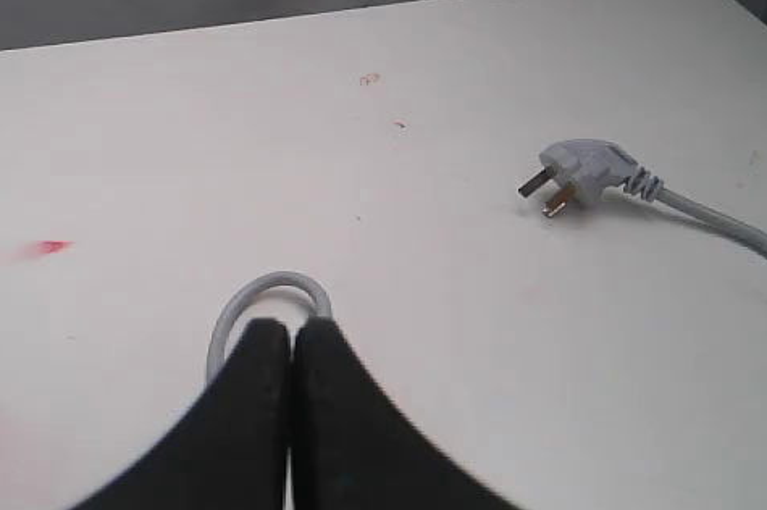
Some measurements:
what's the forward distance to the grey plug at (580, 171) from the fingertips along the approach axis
27.3cm forward.
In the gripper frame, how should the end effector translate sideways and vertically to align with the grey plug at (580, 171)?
The gripper should go 15.0cm to the right and 5.5cm down.
